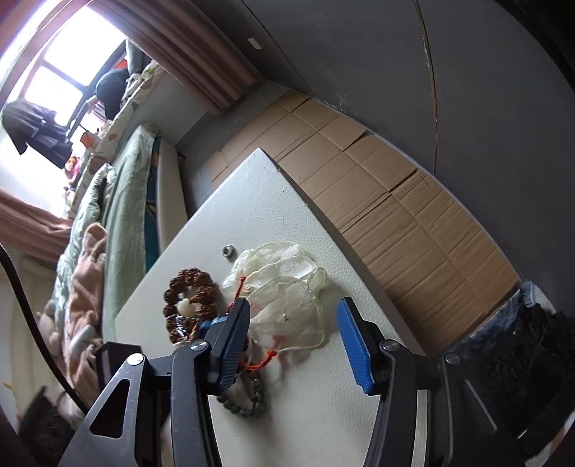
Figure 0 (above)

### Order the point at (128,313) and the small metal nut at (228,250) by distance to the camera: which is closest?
the small metal nut at (228,250)

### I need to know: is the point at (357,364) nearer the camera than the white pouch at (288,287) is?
yes

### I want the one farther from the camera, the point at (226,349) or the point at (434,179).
the point at (434,179)

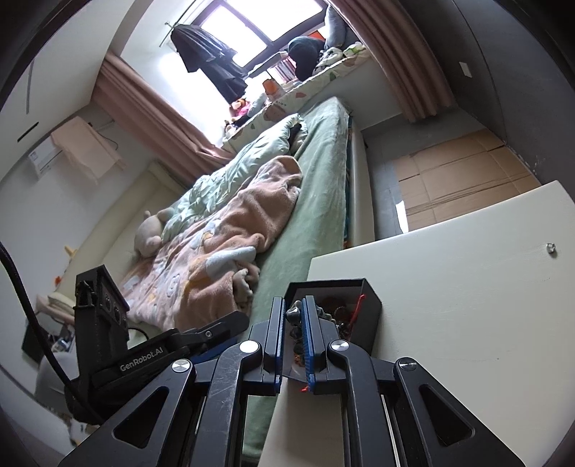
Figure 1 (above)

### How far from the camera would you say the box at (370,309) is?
21cm

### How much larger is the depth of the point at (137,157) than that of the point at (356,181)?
108cm

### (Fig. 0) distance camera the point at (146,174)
80cm

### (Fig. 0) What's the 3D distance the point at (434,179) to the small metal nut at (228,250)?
61cm

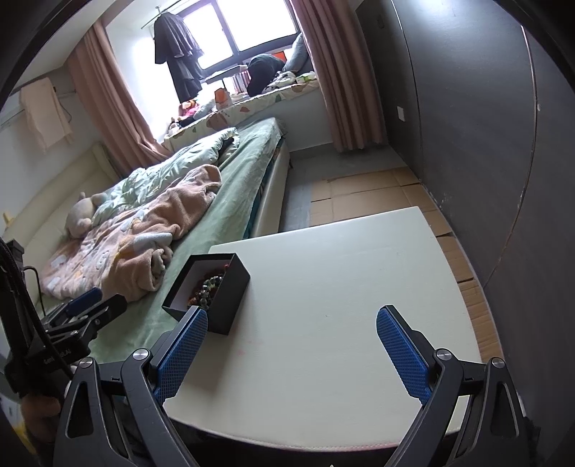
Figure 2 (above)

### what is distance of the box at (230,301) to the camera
31cm

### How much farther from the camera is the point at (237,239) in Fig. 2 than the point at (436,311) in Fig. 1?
42cm

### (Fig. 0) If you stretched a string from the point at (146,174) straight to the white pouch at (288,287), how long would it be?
99cm

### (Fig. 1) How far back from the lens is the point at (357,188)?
76cm

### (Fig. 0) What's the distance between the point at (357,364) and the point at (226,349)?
5cm

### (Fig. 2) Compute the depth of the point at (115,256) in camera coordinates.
40cm

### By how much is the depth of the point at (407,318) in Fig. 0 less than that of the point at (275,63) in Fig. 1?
79cm

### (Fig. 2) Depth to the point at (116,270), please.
39cm

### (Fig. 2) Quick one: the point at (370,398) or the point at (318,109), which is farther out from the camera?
the point at (318,109)

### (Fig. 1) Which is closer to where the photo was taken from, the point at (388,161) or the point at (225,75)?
the point at (388,161)

